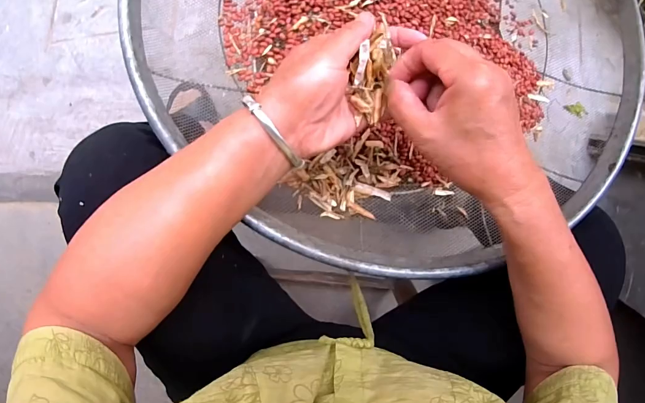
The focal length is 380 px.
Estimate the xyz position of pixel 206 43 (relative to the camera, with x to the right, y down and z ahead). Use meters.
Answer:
(-0.112, -0.160, 0.341)

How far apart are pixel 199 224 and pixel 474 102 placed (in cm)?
17.9

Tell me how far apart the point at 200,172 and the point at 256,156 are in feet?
0.117

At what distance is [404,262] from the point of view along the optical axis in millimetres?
331

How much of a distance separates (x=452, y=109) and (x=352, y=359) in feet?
0.596

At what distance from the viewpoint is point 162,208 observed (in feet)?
0.703

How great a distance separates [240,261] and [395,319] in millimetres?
233

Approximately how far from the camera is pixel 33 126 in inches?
24.95

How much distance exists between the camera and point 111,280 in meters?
0.206

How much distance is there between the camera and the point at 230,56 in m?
0.353

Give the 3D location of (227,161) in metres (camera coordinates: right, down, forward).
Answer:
(-0.057, -0.025, 0.224)

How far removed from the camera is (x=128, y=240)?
0.684 ft

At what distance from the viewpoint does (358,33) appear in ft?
0.781

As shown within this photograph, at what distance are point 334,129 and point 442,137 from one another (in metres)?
0.074

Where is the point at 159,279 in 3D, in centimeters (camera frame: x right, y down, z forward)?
(-10.3, 4.7, 22.2)

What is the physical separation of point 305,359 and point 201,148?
15.5 cm

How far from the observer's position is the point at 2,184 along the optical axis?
0.674 meters

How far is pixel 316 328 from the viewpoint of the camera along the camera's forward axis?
0.455 metres
